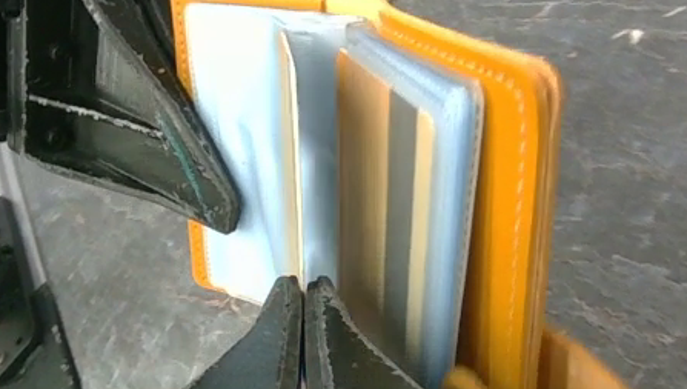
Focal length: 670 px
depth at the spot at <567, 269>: 25.7 centimetres
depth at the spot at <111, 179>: 22.0 centimetres
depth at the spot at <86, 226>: 47.9 centimetres
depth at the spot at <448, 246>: 10.7 centimetres
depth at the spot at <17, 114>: 21.7 centimetres
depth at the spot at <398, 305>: 12.6 centimetres
